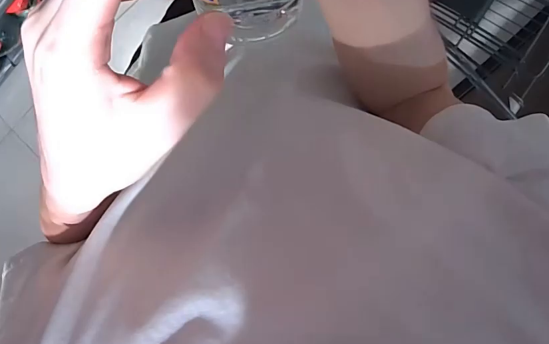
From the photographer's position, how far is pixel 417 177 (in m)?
0.233

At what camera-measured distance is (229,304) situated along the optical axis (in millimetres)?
200

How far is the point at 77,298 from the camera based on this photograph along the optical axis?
23.5 centimetres

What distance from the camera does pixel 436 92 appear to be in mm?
354

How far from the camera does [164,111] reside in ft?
0.526

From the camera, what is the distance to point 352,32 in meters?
0.250

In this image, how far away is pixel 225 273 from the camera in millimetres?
211

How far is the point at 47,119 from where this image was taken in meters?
0.168
